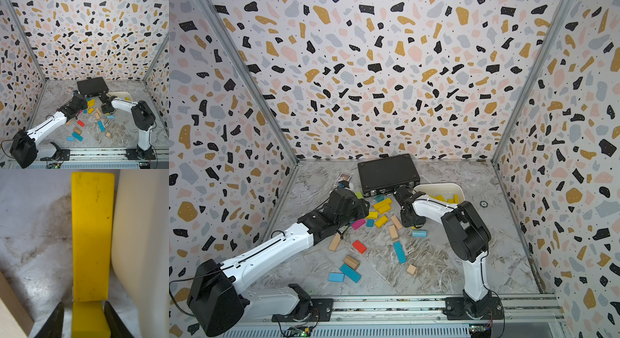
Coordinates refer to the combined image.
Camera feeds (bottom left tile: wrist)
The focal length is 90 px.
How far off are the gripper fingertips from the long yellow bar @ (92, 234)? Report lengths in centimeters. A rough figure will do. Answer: 7 cm
